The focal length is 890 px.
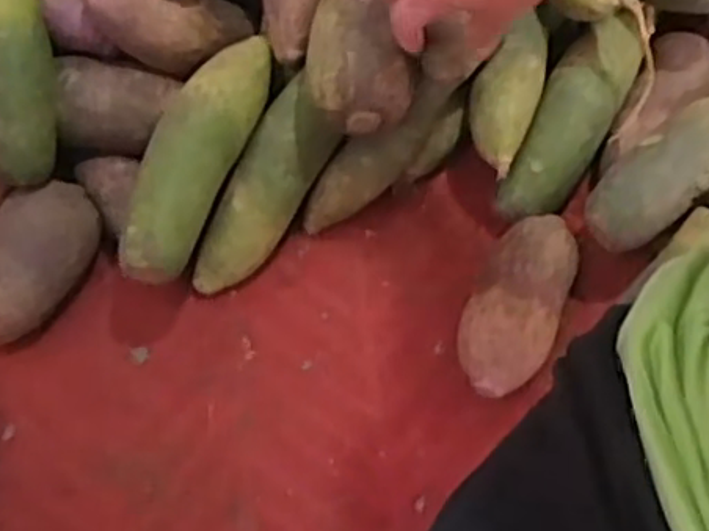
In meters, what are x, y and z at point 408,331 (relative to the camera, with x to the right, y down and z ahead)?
(0.042, 0.051, 0.694)

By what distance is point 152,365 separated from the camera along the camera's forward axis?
0.675 meters

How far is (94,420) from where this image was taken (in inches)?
25.97

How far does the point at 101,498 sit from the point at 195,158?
25.4 centimetres

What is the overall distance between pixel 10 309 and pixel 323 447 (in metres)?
0.249

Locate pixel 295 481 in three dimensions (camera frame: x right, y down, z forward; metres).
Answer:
(-0.043, 0.159, 0.650)

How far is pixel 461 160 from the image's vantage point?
0.726 m

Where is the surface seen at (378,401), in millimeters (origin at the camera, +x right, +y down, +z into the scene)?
(18, 104, 676)

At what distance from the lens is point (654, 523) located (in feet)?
0.962

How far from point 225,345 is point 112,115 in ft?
0.636

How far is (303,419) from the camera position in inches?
26.38

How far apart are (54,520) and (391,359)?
0.895 ft

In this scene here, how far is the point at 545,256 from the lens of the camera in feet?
2.131

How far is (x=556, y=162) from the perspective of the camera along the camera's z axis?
0.678 m

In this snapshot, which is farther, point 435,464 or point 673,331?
point 435,464

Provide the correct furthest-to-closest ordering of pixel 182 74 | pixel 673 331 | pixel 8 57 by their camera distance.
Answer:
pixel 182 74, pixel 8 57, pixel 673 331

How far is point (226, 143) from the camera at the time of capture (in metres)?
0.639

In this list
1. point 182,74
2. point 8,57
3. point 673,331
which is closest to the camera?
point 673,331

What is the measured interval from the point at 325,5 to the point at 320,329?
0.241m

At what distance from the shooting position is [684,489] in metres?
0.295

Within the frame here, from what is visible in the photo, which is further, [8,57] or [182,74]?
[182,74]

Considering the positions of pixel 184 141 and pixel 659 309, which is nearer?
pixel 659 309

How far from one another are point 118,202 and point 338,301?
18.7 cm
